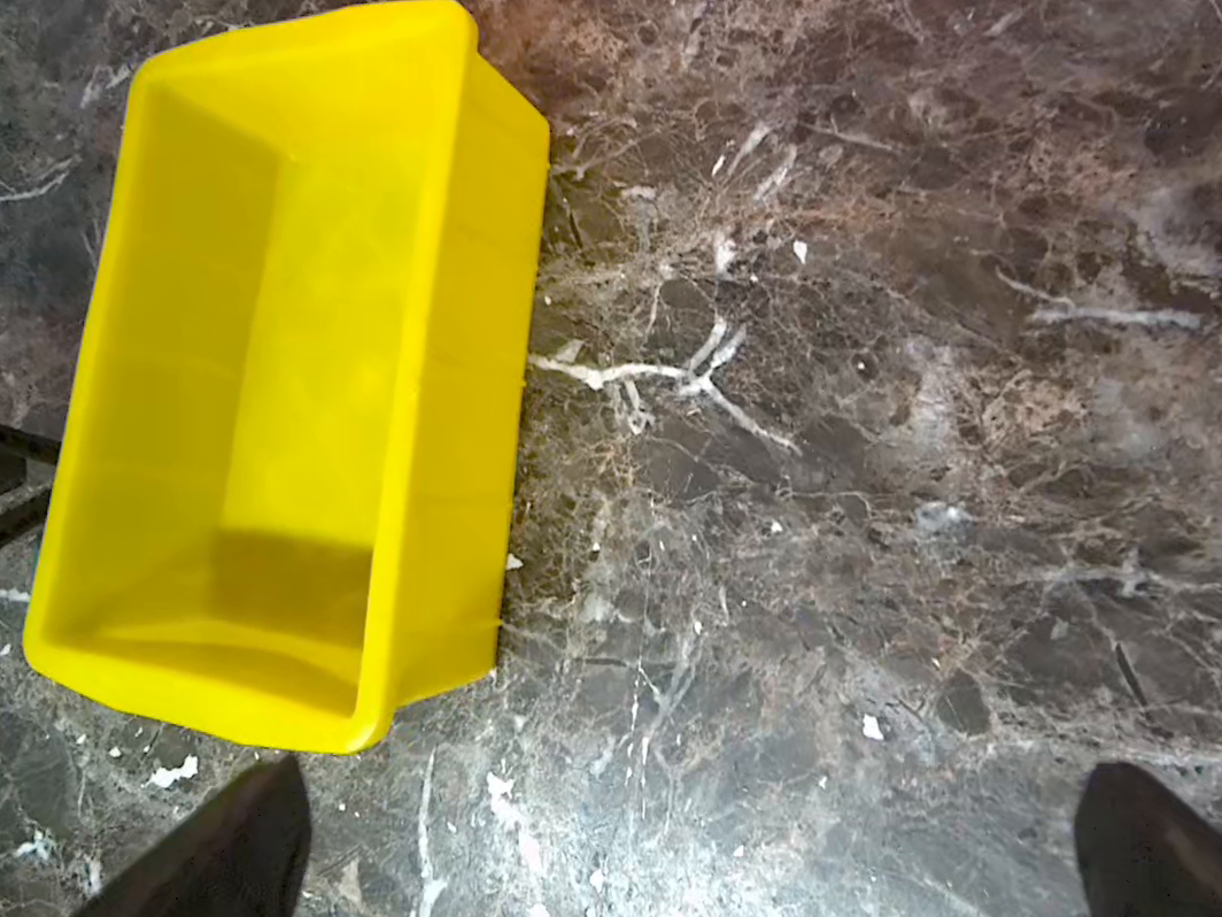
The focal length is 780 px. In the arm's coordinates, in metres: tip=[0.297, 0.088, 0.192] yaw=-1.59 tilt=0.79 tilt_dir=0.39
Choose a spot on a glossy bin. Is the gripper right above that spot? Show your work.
Glossy bin: pixel (270, 572)
Going straight down, the gripper lands at: (879, 651)
Gap right in the image ~ -0.262 m
Gap up in the image ~ 0.025 m
Image right, in the arm's axes = (cos(yaw), sin(yaw)) = (cos(-1.59), sin(-1.59)) = (-0.019, -1.000)
Image up, in the arm's axes = (-sin(yaw), cos(yaw)) = (1.000, -0.019)
Move = gap right * image right + gap up * image up = -0.262 * (-0.019, -1.000) + 0.025 * (1.000, -0.019) = (0.030, 0.262) m
Goal = tip + move = (0.297, 0.088) + (0.030, 0.262) = (0.327, 0.350) m
Length of the move = sqrt(0.030**2 + 0.262**2) = 0.264 m
Lined up (within 0.02 m)? 0.264 >= 0.02, so no
